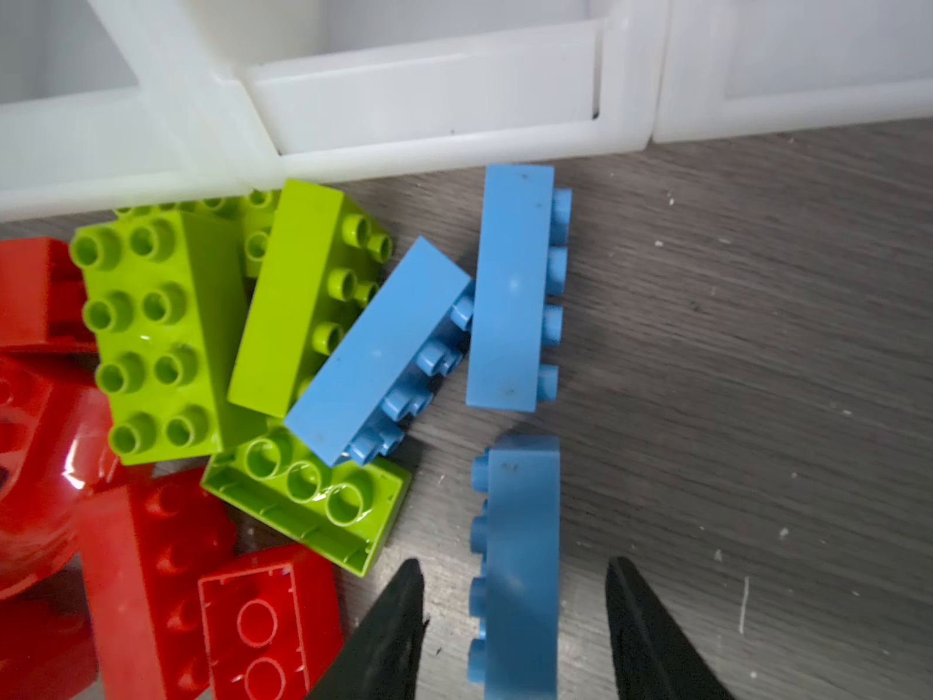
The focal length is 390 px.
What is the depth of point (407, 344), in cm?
11.0
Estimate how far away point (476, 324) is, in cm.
10.8
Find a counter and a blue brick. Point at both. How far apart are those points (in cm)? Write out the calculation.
Counter: pixel (831, 363), depth: about 12.7 cm
Blue brick: pixel (519, 605), depth: about 10.1 cm
Difference in the image plane: about 11.6 cm
Depth difference = 12.7 - 10.1 = 2.6 cm
Straight-line distance = sqrt(difference in the image plane^2 + depth difference^2) = sqrt(11.6^2 + 2.6^2) = 11.9 cm
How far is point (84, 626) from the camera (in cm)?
14.2
